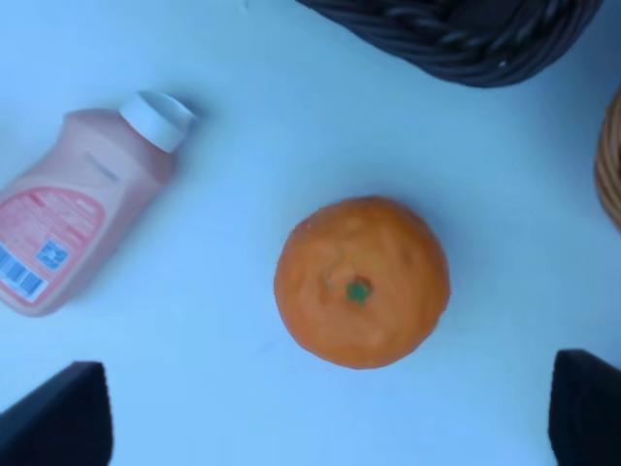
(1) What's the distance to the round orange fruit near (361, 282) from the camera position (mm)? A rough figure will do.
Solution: 219 millimetres.
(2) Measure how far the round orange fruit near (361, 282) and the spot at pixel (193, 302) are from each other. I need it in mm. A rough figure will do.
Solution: 100 millimetres.
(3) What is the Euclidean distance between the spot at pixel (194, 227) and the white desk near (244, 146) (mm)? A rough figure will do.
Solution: 46 millimetres.
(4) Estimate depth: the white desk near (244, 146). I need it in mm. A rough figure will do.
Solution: 279 millimetres.
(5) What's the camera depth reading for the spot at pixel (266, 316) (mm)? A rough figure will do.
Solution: 283 millimetres.
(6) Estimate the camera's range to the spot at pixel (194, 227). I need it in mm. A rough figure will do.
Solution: 281 millimetres.
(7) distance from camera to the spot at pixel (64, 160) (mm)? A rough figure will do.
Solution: 248 millimetres.
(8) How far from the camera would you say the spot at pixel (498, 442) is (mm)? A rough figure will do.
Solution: 284 millimetres.
